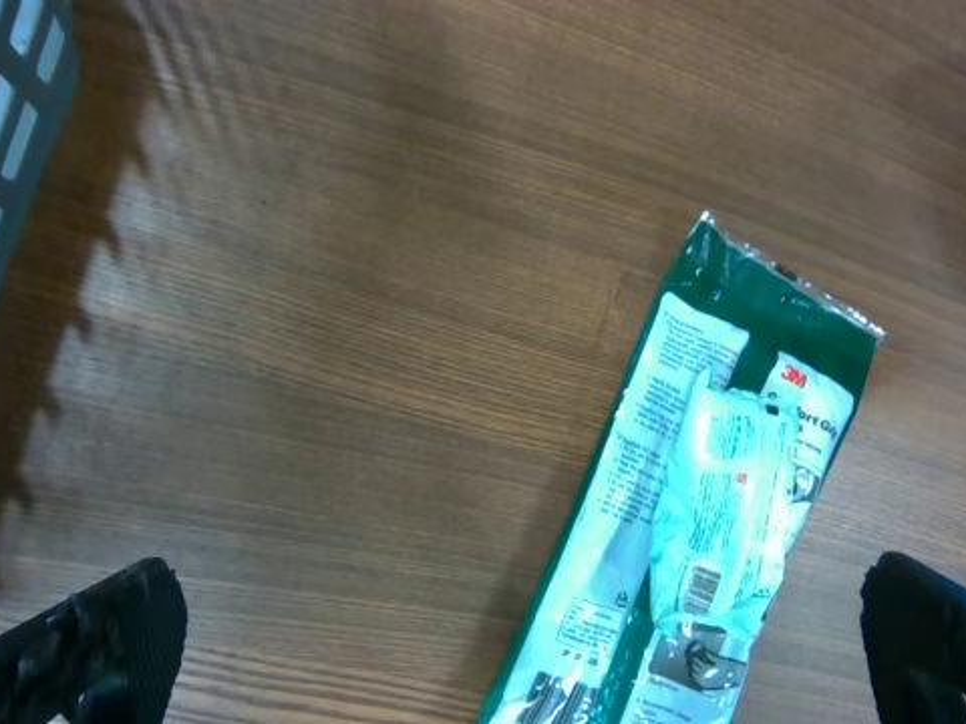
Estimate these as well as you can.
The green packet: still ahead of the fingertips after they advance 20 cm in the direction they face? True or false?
True.
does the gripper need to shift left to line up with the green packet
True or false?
False.
